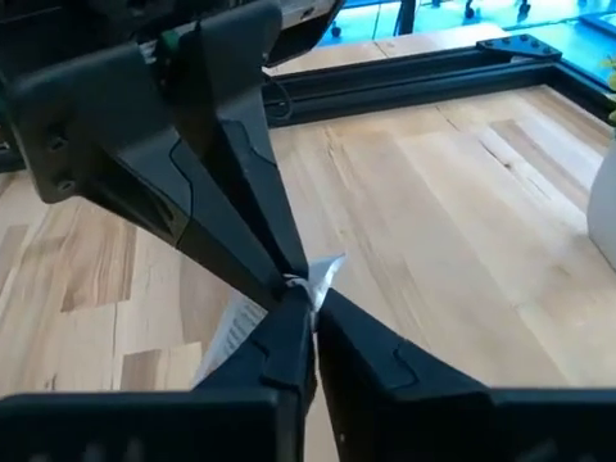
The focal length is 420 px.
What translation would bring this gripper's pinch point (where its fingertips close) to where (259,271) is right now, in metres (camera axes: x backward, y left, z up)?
(-0.001, 0.015, 0.008)

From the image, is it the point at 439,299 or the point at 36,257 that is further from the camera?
the point at 36,257

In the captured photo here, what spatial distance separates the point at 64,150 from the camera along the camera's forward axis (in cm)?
10.0

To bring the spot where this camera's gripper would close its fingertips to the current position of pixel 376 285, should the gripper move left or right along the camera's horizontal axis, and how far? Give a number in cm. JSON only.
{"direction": "right", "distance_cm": 4.0}

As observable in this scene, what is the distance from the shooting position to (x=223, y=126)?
0.112 metres

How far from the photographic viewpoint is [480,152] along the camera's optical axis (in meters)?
0.361

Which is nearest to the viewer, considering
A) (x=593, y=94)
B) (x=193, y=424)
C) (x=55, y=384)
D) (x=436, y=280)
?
(x=193, y=424)

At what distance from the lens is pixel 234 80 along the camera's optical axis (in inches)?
4.43

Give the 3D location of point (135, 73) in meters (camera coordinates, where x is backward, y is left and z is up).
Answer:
(-0.094, 0.040, 0.037)

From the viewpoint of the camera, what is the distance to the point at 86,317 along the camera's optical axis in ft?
0.809

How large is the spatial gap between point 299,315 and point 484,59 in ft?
1.525

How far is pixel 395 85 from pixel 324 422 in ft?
1.110

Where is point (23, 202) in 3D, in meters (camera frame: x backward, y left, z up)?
(-0.332, 0.240, 0.024)

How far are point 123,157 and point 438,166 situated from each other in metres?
0.296

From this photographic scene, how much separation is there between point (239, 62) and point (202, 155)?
3.1 centimetres

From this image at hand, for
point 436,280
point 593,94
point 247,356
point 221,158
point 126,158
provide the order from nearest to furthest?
point 247,356 → point 126,158 → point 221,158 → point 436,280 → point 593,94

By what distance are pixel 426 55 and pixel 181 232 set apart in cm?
43.4

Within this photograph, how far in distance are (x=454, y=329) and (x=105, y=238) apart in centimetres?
24.4

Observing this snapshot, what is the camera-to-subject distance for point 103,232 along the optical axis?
0.302m

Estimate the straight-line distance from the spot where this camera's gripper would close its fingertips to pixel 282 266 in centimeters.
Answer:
1.5

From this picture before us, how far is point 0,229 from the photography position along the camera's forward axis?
30.8cm

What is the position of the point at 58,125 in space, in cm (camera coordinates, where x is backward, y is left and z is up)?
(-9.1, 5.7, 2.4)

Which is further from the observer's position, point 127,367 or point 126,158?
point 127,367

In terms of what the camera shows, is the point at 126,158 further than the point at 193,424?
Yes

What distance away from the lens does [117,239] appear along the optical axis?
297 mm

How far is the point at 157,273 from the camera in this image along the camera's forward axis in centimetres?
27.2

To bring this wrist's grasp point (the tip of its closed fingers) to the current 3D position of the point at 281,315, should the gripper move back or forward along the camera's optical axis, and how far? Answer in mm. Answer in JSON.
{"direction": "back", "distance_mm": 24}
